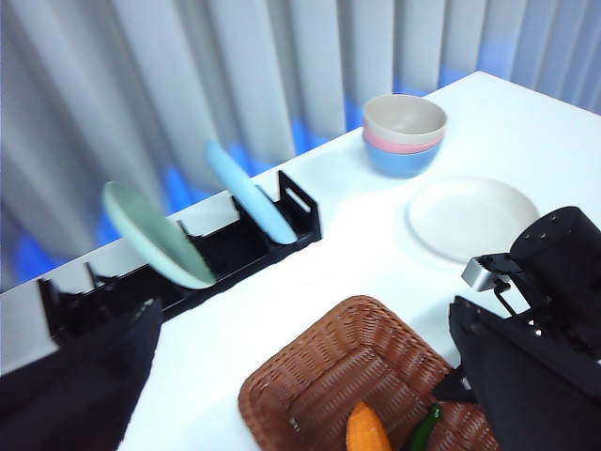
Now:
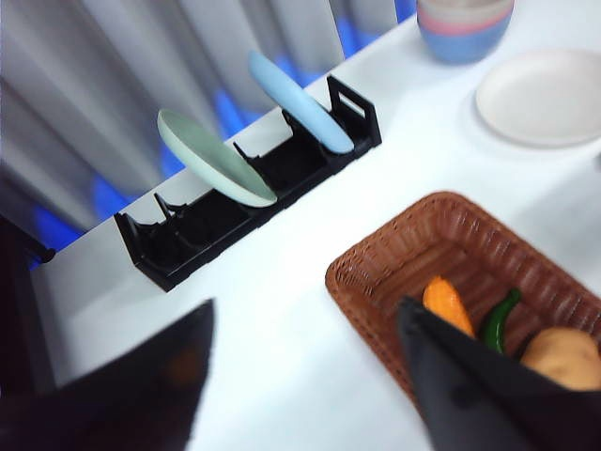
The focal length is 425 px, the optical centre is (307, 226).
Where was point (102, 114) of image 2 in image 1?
[46, 175]
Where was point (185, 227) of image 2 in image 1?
[112, 302]
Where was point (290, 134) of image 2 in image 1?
[237, 218]
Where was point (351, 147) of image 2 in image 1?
[293, 239]
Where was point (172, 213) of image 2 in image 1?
[100, 284]
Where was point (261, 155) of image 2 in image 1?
[204, 235]
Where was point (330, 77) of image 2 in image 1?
[280, 171]
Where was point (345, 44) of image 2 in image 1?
[296, 143]
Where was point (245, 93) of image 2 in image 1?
[197, 173]
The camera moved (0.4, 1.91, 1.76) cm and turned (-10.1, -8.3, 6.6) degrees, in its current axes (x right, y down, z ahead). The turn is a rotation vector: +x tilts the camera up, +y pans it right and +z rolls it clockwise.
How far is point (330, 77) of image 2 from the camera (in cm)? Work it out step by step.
In image 1: (280, 171)
Lens distortion: small
Without the rotation = (280, 171) rotated by (10.1, 8.3, -6.6) degrees = (331, 92)
Disparity in y = 92 - 77 = 15 px
Pixels from centre = 92 - 226 = -134 px
Depth = (focal length * move down - pixels from centre * move ahead) / disparity = (425 * 1.91 - (-134) * 1.76) / 15 = (811.75 - (-235.84)) / 15 = 1047.59 / 15 = 69.8 cm
